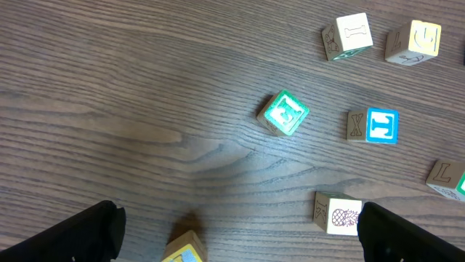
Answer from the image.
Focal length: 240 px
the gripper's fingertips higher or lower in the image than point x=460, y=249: higher
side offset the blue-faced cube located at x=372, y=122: 5 inches to the right
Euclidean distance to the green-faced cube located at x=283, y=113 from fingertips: 5 inches
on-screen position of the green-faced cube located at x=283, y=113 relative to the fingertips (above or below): above
